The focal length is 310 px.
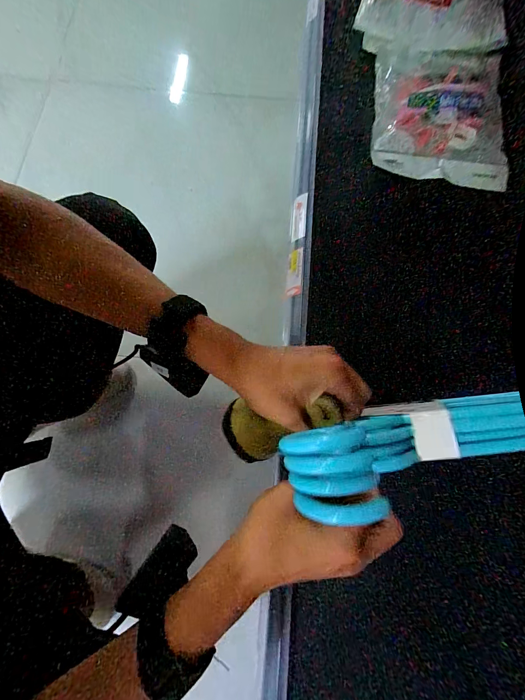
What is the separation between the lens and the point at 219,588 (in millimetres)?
218

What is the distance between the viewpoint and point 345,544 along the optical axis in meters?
0.224

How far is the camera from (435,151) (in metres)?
0.670

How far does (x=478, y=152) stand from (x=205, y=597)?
35.43 inches

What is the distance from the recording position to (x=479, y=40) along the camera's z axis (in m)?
0.748

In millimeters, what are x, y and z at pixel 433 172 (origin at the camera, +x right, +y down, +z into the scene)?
(361, -374, 660)

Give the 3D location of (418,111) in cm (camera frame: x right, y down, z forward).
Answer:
(34.1, -52.2, 68.5)

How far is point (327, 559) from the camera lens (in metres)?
0.223

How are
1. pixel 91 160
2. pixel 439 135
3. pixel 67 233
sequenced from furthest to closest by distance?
pixel 91 160, pixel 439 135, pixel 67 233

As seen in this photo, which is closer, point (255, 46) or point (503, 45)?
point (255, 46)

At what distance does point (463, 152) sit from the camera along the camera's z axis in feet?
2.217

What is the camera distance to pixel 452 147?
0.677 metres

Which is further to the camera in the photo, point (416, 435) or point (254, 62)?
point (254, 62)

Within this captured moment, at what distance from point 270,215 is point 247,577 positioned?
869 mm

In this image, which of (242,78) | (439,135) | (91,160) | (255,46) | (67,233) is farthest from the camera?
(91,160)

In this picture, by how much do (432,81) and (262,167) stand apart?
1.409 feet

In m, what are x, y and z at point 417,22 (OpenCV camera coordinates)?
(0.382, -0.809, 0.773)

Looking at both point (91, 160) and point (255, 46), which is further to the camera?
point (91, 160)

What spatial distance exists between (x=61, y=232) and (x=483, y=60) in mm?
1047

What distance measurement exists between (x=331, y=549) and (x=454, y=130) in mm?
854

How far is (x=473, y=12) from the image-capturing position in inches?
28.85

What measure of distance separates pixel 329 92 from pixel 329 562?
110.5cm

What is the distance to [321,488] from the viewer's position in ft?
0.838
